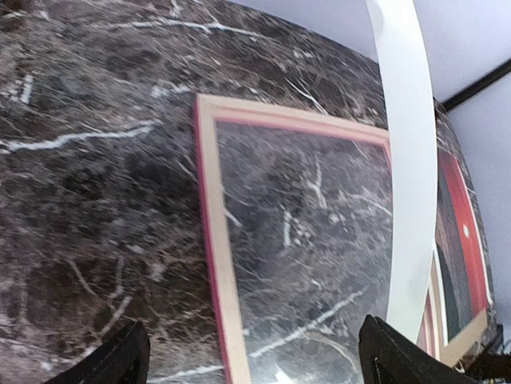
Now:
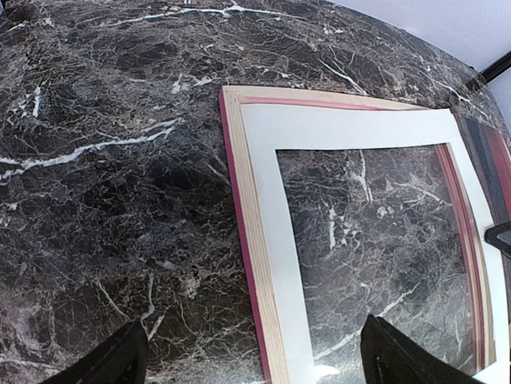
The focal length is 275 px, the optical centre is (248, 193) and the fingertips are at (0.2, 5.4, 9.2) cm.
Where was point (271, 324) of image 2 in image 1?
[230, 311]
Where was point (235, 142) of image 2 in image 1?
[205, 145]
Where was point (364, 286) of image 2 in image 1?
[316, 284]
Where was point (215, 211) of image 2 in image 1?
[182, 204]
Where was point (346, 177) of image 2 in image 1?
[302, 184]
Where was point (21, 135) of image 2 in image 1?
[10, 118]
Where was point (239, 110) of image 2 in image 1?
[211, 117]
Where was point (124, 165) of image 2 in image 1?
[104, 156]
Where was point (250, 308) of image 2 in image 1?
[210, 295]
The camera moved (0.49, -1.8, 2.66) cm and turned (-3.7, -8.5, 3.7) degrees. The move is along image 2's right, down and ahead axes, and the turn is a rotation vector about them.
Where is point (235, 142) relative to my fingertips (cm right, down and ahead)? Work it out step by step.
Same point in image 1: (205, 145)
Lens distortion: small
Corrected for the turn = (205, 145) rotated by (3.7, 8.5, -3.7) degrees = (242, 129)
Shift in y = 129 - 142 = -13 px
Pixels from centre = 129 - 193 = -64 px
Depth = (focal length * move down - pixels from centre * move ahead) / shift = (275 * (-1.8) - (-64) * 2.66) / (-13) = (-495 - (-170.24)) / (-13) = -324.76 / (-13) = 25.0 cm
Right of the camera = (x - centre x) * depth / focal length = (235 - 248) * 25.0 / 275 = -1.2 cm
Down from the camera = (y - centre y) * depth / focal length = (142 - 193) * 25.0 / 275 = -4.6 cm
From the fingertips = (right, down, depth) - fingertips = (-1.2, -4.6, 25.0) - (0.2, 5.4, 9.2) = (-1.4, -10.0, 15.8) cm
Is that point where the fingertips would close? no
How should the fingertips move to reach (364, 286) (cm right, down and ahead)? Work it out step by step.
Same point in image 1: (316, 284)
Lens distortion: too large to triangulate
Depth: about 24.2 cm
Right of the camera: about 11.4 cm
Down from the camera: about 9.2 cm
From the fingertips = (right, down, depth) - fingertips = (11.4, 9.2, 24.2) - (0.2, 5.4, 9.2) = (11.2, 3.8, 15.0) cm
Is that point where the fingertips would close? no
